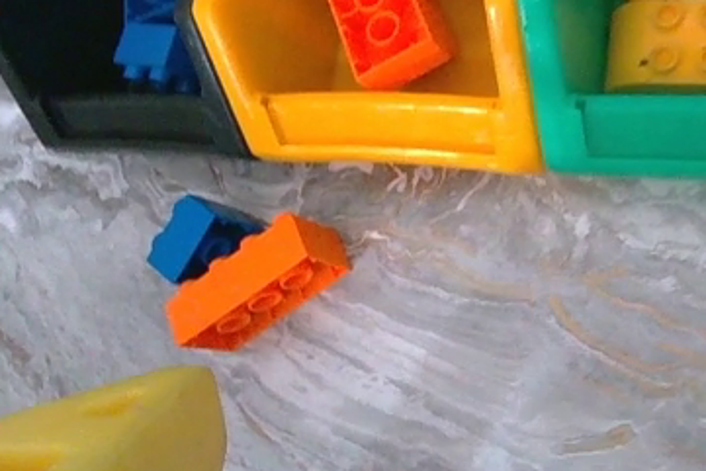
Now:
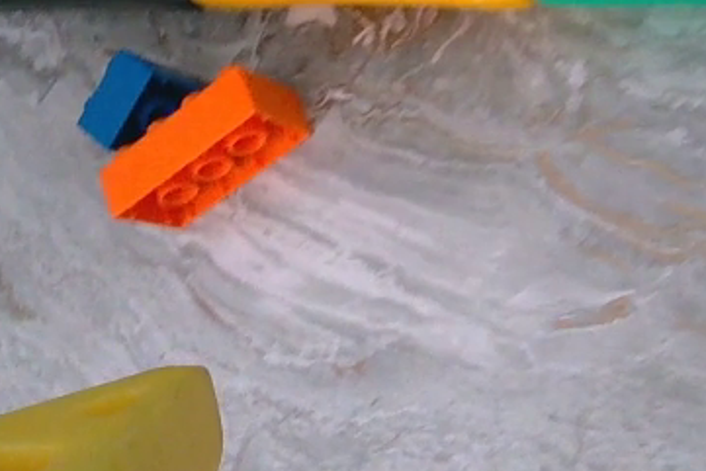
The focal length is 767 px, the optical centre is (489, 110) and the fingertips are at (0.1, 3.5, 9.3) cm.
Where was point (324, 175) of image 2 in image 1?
[361, 307]
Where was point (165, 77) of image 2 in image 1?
[225, 218]
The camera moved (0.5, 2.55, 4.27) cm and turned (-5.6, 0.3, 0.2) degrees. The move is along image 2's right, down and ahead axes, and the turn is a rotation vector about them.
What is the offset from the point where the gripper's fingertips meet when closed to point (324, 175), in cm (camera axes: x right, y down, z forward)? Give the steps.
In image 1: (361, 307)
Lens distortion: small
With the camera's turn undone = (361, 307) rotated by (5.6, -0.3, -0.2) degrees = (360, 229)
Shift in y = 229 - 175 = 54 px
Pixels from centre = 229 - 110 = 119 px
Depth = (focal length * move down - pixels from centre * move ahead) / shift = (767 * 2.55 - 119 * 4.27) / 54 = (1955.85 - 508.13) / 54 = 1447.72 / 54 = 26.8 cm
Right of the camera = (x - centre x) * depth / focal length = (324 - 489) * 26.8 / 767 = -5.8 cm
Down from the camera = (y - centre y) * depth / focal length = (175 - 110) * 26.8 / 767 = 2.3 cm
Offset = (right, down, depth) - fingertips = (-5.8, 2.3, 26.8) - (0.1, 3.5, 9.3) = (-5.9, -1.2, 17.5) cm
Between the fingers? no
